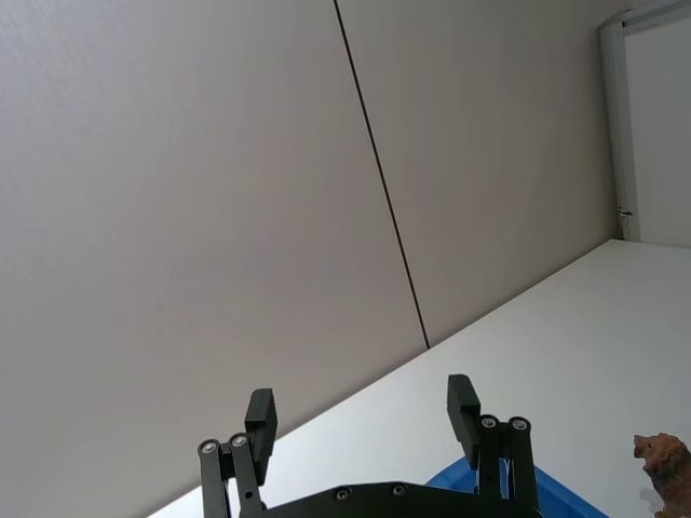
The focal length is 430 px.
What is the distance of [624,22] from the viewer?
618mm

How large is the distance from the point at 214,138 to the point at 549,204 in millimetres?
522

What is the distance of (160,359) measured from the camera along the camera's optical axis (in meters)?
0.444

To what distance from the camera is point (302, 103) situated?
472mm

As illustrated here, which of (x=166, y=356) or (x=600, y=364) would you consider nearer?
(x=166, y=356)

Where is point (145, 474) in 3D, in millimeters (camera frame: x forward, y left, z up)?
(453, 217, -238)

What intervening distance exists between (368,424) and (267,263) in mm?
221

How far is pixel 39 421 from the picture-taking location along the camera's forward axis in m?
0.402

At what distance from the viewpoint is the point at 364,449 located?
462 millimetres

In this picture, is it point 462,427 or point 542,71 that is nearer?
point 462,427

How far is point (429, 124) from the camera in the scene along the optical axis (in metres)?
0.551

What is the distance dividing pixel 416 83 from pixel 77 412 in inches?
20.67

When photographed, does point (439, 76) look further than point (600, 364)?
Yes

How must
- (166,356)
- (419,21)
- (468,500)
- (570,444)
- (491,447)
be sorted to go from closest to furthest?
(468,500), (491,447), (570,444), (166,356), (419,21)

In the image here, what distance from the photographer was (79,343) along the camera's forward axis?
40.7 centimetres

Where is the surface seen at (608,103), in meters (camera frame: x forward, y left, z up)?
(0.685, -0.424, 0.244)

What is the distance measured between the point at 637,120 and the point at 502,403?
1.636ft

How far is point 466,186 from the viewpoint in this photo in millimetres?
595

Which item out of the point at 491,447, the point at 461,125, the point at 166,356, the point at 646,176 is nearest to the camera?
the point at 491,447

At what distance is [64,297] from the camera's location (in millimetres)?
396

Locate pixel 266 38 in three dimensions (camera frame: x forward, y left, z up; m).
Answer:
(0.443, 0.085, 0.225)

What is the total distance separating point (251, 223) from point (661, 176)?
62.9cm

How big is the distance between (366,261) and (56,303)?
33.1 centimetres
